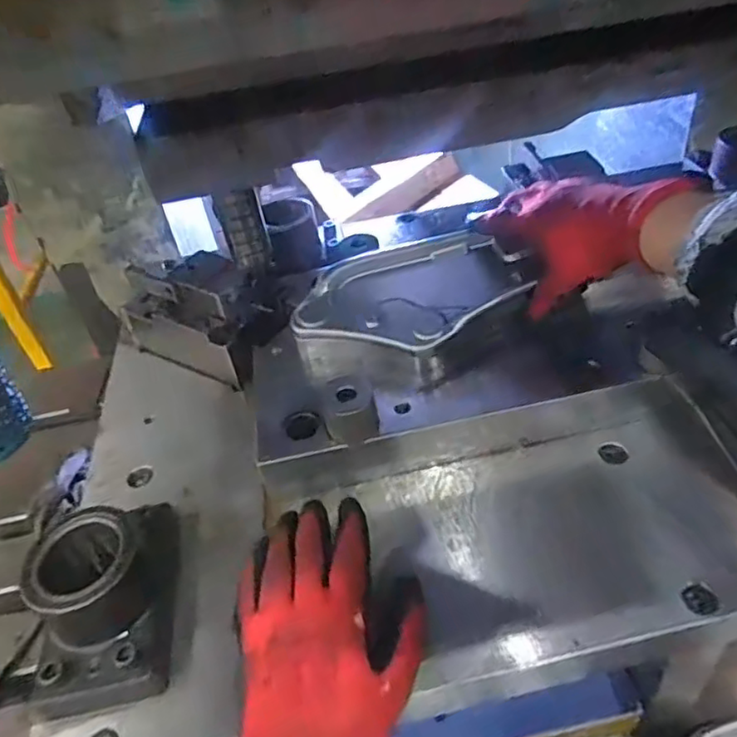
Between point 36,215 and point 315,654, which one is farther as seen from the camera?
point 36,215

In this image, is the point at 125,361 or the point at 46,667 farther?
the point at 125,361

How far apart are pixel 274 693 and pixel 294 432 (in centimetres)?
18.5

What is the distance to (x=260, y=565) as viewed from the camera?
426mm

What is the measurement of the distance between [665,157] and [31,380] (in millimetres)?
1265

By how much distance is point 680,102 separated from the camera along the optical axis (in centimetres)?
100.4

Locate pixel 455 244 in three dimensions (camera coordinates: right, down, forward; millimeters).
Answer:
(81, -115, 574)

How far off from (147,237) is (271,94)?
2.091 ft

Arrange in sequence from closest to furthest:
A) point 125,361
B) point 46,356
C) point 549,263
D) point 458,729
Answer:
point 549,263, point 458,729, point 125,361, point 46,356

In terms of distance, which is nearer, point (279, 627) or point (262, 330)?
point (279, 627)

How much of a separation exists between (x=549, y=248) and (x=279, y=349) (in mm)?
253

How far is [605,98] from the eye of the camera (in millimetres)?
325

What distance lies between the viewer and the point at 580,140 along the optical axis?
1341 mm

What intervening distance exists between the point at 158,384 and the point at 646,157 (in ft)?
3.355

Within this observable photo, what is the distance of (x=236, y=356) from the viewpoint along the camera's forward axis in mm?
576

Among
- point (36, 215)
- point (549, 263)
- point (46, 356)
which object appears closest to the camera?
point (549, 263)

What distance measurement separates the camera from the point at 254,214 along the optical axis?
1.201ft

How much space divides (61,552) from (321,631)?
0.623 feet

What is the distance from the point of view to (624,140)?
4.009 ft

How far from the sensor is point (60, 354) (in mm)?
1261

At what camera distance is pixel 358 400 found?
0.467m

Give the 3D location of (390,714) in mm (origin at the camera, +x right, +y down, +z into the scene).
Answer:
(13, 192, 365)

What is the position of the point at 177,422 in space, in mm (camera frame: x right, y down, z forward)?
(-175, 48, 590)
